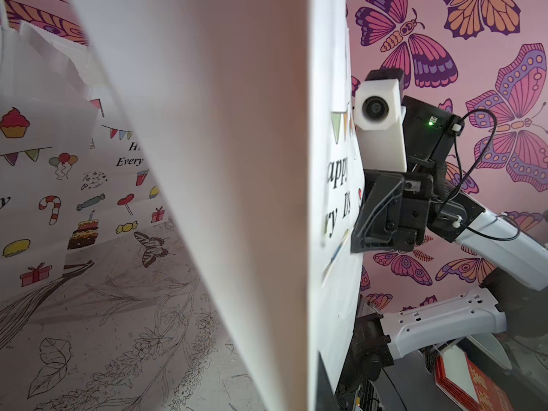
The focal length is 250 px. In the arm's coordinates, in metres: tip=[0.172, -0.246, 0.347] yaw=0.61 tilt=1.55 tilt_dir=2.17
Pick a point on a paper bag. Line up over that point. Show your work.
Paper bag: pixel (25, 119)
Going straight down, the gripper lands: below the image
Offset right in the image ≈ -0.245 m
Offset up in the image ≈ 0.181 m
Image right, in the arm's axes = (cos(yaw), sin(yaw)) = (cos(0.61), sin(0.61)) = (0.820, 0.573)
Image up, in the arm's axes = (-sin(yaw), cos(yaw)) = (-0.573, 0.820)
Move = offset right × image right + offset up × image up = -0.245 × (0.820, 0.573) + 0.181 × (-0.573, 0.820) = (-0.305, 0.008) m
Goal = tip + move = (0.172, -0.246) + (-0.305, 0.008) = (-0.133, -0.238) m
Distance to move = √((-0.305)² + 0.008²) = 0.305 m
Lined up before the move (within 0.02 m)? 0.305 ≥ 0.02, so no
